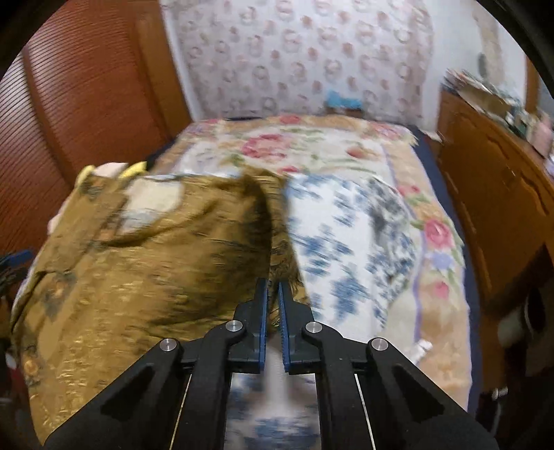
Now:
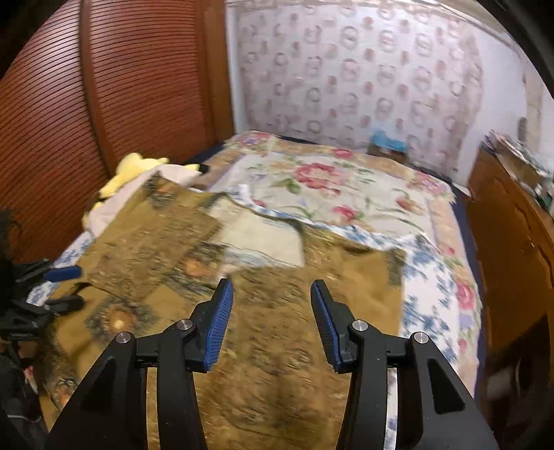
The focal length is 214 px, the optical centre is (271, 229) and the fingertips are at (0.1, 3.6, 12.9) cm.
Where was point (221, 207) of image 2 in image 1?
[134, 185]
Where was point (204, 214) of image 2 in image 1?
[120, 193]
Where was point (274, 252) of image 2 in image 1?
[158, 205]
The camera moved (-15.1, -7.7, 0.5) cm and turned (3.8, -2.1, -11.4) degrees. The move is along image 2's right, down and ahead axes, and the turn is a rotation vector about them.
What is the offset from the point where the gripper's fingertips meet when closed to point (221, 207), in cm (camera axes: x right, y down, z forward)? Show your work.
Same point in image 1: (134, 185)
Lens distortion: too large to triangulate
Estimated depth ≈ 36.5 cm
Right of the camera ≈ -8.8 cm
Down from the camera ≈ -3.9 cm
Offset = (right, down, depth) - fingertips = (-8.8, -3.9, 36.5) - (0.1, 3.6, 12.9) = (-8.9, -7.5, 23.6) cm
Would the fingertips close on that exact spot? no
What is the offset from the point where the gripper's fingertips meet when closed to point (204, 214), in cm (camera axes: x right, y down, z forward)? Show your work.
Same point in image 1: (120, 193)
Lens distortion: too large to triangulate
Estimated depth ≈ 34.4 cm
Right of the camera ≈ -11.1 cm
Down from the camera ≈ -2.6 cm
Offset = (right, down, depth) - fingertips = (-11.1, -2.6, 34.4) - (0.1, 3.6, 12.9) = (-11.2, -6.2, 21.5) cm
Would the fingertips close on that exact spot? no
